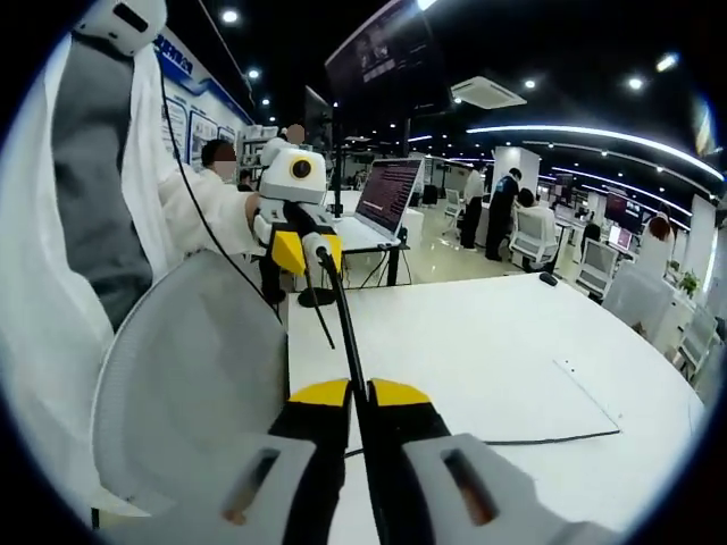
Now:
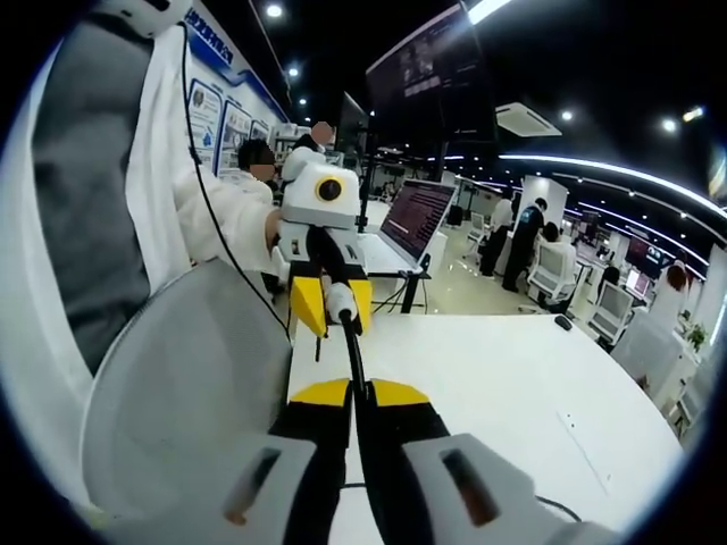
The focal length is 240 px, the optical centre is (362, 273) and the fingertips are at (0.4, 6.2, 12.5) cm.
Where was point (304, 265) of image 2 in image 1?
[284, 225]
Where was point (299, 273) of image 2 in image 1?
[279, 228]
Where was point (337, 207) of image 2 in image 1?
[309, 183]
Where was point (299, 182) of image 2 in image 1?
[274, 164]
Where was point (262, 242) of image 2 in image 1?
[244, 222]
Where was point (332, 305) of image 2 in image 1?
[309, 245]
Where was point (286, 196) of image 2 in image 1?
[264, 177]
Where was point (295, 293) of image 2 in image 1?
[278, 242]
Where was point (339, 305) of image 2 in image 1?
[315, 244]
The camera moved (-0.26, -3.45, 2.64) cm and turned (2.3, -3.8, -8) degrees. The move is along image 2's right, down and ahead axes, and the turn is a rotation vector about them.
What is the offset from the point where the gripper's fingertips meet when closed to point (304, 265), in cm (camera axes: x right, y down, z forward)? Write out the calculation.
Same point in image 1: (284, 225)
Lens distortion: too large to triangulate
Estimated depth ≈ 19.4 cm
Right of the camera = (x - centre x) * depth / focal length = (304 - 362) * 19.4 / 240 = -4.7 cm
Down from the camera = (y - centre y) * depth / focal length = (265 - 273) * 19.4 / 240 = -0.6 cm
From the fingertips = (right, down, depth) - fingertips = (-4.7, -0.6, 19.4) - (0.4, 6.2, 12.5) = (-5.1, -6.8, 6.9) cm
Would closing now pinch that exact spot? no
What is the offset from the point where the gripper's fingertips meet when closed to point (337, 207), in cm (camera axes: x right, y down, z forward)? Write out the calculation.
Same point in image 1: (309, 183)
Lens distortion: too large to triangulate
Estimated depth ≈ 23.7 cm
Right of the camera ≈ -2.5 cm
Down from the camera ≈ -6.8 cm
From the fingertips = (right, down, depth) - fingertips = (-2.5, -6.8, 23.7) - (0.4, 6.2, 12.5) = (-2.9, -13.0, 11.2) cm
Would closing now pinch that exact spot? no
